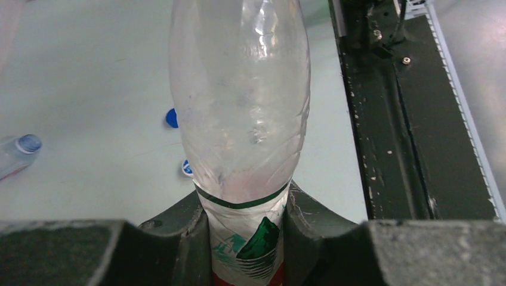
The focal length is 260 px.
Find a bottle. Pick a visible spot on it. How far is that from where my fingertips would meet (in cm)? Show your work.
Where the fingertips would meet: pixel (250, 174), depth ≈ 14.9 cm
Bottle: pixel (239, 50), depth ≈ 7.1 cm
Forward = object depth − fingertip depth = 7.1 − 14.9 = -7.8 cm
Right of the fingertips ≈ -0.2 cm
Down from the fingertips ≈ -4.4 cm
Total distance = √(forward² + right² + down²) = √((-7.8)² + (-0.2)² + (-4.4)²) = 9.0 cm
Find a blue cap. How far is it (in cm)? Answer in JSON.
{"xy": [28, 142], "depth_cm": 43.0}
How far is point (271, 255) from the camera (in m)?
0.093
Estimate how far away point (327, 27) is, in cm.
39.4
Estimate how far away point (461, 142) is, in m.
0.294
